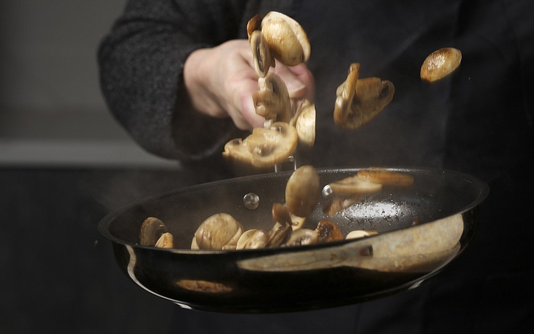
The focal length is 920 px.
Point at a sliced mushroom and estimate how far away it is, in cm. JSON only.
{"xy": [263, 146], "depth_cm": 64.0}
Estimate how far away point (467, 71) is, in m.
0.86
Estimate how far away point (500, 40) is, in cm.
85.5
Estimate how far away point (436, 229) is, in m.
0.52
